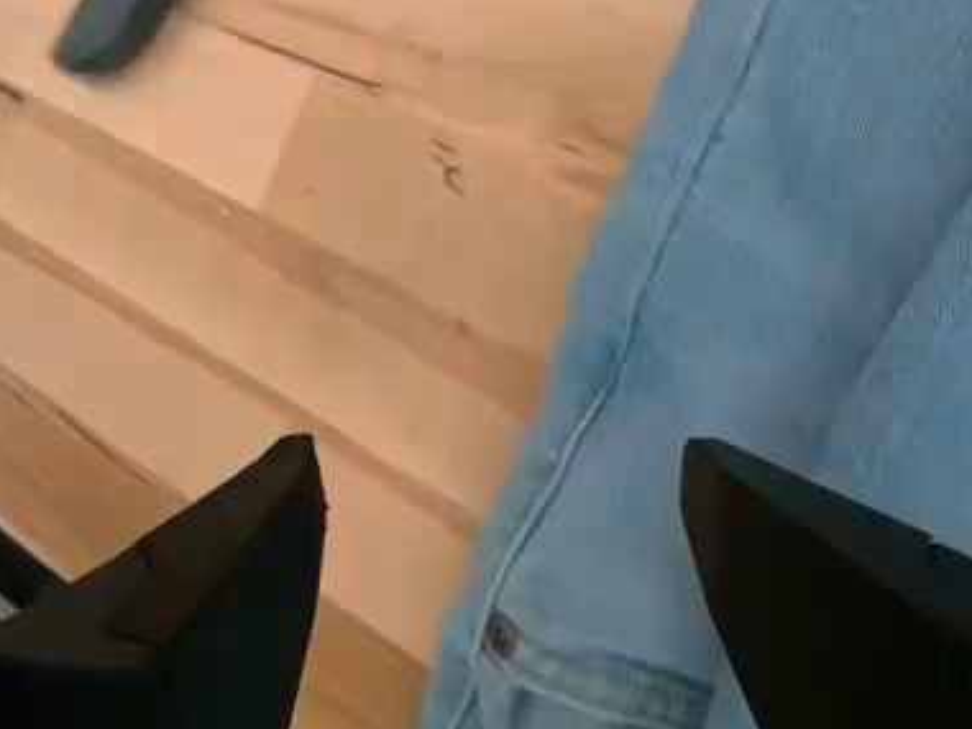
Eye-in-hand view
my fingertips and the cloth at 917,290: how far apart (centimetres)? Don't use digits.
eleven centimetres
